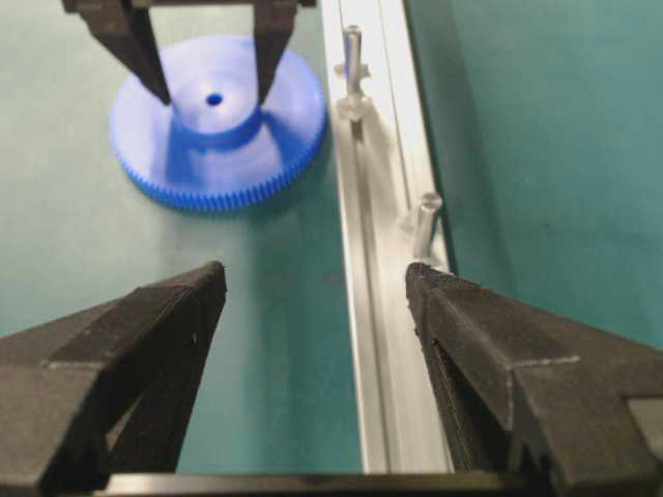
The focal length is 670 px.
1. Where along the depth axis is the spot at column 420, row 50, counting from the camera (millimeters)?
Roughly 511 mm
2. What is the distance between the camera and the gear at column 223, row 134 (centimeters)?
Roughly 44.5 cm
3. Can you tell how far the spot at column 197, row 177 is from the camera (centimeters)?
Roughly 44.1 cm
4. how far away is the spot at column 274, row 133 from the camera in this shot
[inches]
Roughly 18.0 in
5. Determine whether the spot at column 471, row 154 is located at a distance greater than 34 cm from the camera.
Yes
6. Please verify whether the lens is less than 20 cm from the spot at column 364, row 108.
No
